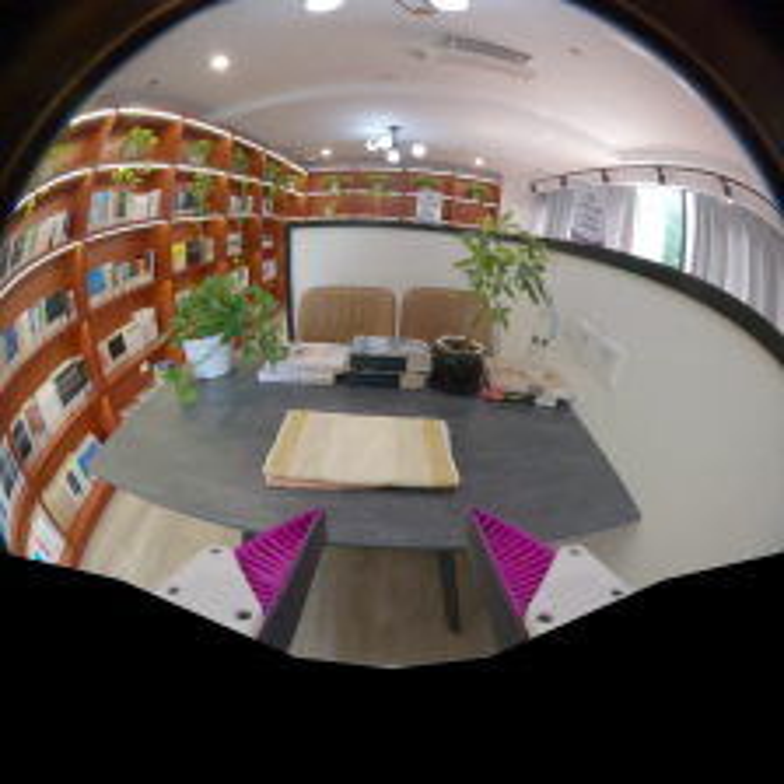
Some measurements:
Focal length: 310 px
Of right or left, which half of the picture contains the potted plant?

Left.

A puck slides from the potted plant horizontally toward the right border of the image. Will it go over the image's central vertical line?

Yes.

